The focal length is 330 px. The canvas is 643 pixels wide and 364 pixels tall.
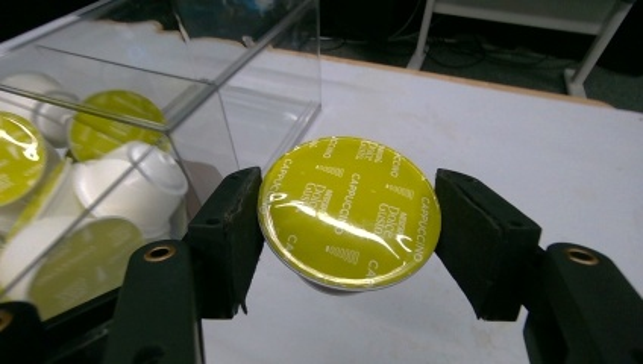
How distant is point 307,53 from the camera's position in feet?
0.890

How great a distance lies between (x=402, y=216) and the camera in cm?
8.4

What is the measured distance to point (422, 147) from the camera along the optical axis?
300 millimetres

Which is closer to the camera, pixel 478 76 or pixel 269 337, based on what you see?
pixel 269 337

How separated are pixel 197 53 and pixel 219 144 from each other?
0.709 ft

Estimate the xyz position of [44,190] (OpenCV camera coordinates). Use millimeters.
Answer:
(-132, 4, 156)

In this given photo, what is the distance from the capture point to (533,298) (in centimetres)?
6.9

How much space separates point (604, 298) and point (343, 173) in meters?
0.059

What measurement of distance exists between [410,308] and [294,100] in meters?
0.186

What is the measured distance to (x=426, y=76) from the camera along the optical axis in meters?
0.382

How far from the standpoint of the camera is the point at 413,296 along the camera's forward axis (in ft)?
0.680

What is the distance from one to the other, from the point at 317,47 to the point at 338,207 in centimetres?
24.0

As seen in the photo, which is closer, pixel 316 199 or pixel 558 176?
pixel 316 199

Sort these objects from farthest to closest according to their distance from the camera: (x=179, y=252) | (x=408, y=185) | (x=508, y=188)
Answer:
(x=508, y=188)
(x=408, y=185)
(x=179, y=252)

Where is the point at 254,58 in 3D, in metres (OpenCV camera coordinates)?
(-0.040, -0.075, 0.197)

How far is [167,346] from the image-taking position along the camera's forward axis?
47mm

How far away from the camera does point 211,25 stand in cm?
32.0

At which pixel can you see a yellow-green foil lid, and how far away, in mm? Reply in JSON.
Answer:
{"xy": [349, 210], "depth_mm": 83}
